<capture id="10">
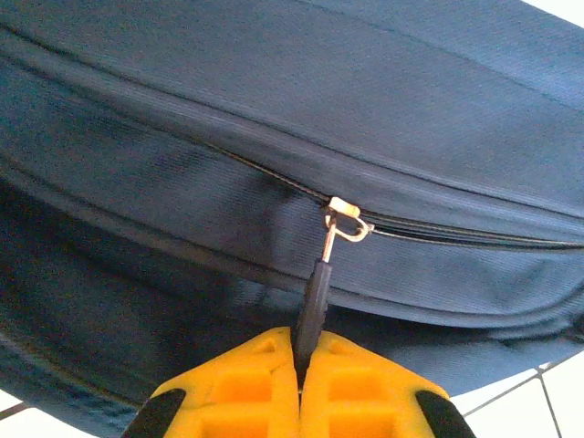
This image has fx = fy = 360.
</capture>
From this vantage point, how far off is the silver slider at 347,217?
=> Approx. 0.12 m
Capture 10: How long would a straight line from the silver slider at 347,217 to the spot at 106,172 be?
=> Approx. 0.08 m
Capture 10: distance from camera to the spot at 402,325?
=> Approx. 0.14 m
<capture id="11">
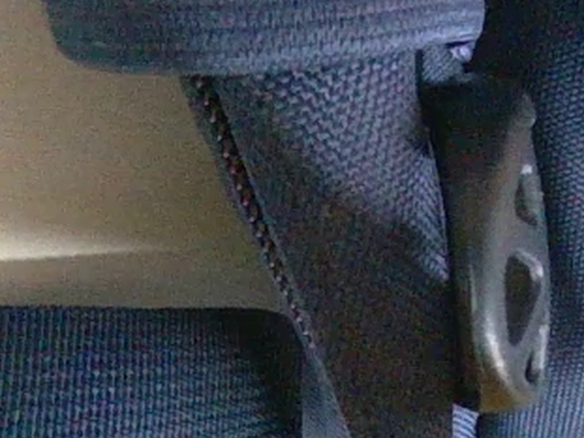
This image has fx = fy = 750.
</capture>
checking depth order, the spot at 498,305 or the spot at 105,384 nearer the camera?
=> The spot at 498,305
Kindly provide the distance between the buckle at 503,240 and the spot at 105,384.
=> Approx. 0.07 m
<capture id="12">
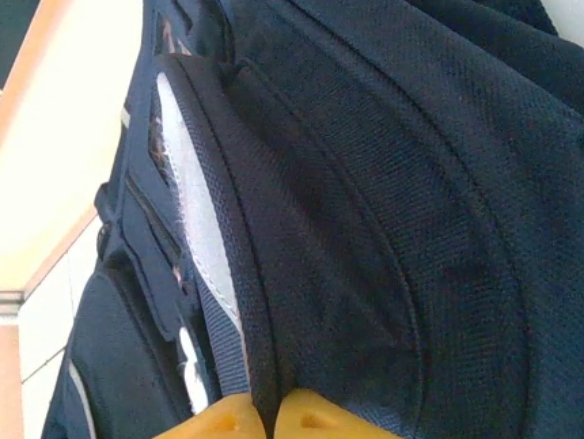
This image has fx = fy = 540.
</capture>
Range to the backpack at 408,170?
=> Approx. 0.13 m
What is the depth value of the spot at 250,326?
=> Approx. 0.09 m
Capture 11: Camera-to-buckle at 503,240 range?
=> Approx. 0.07 m
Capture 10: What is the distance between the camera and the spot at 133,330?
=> Approx. 0.12 m
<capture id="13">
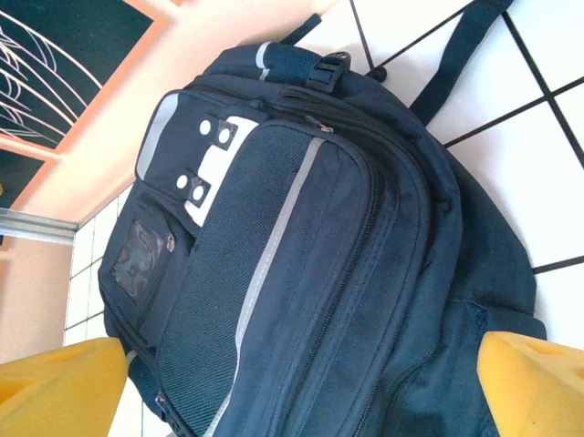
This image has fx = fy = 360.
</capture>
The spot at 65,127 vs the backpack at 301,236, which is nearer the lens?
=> The backpack at 301,236
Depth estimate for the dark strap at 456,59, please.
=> Approx. 0.26 m
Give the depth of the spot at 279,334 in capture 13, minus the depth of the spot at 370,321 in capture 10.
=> 0.08 m
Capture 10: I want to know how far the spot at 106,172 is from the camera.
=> Approx. 0.12 m
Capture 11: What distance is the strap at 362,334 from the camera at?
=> Approx. 0.07 m
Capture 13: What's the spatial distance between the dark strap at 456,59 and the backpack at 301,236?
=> Approx. 0.17 m
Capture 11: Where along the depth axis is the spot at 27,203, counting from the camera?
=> Approx. 0.11 m
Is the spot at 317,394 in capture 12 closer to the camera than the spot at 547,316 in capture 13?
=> Yep
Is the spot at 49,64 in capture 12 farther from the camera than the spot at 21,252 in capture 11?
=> Yep
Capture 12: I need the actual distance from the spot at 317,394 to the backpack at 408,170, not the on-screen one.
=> Approx. 0.06 m
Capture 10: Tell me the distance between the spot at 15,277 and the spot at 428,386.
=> Approx. 0.13 m
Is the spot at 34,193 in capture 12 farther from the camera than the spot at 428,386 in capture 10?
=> Yep
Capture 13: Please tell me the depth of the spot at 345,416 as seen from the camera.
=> Approx. 0.18 m
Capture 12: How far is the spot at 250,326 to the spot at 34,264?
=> Approx. 0.65 m
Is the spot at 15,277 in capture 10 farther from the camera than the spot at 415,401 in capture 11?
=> Yep
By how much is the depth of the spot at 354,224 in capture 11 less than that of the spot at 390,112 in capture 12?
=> 0.06 m
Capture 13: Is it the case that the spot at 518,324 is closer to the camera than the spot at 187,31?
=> Yep
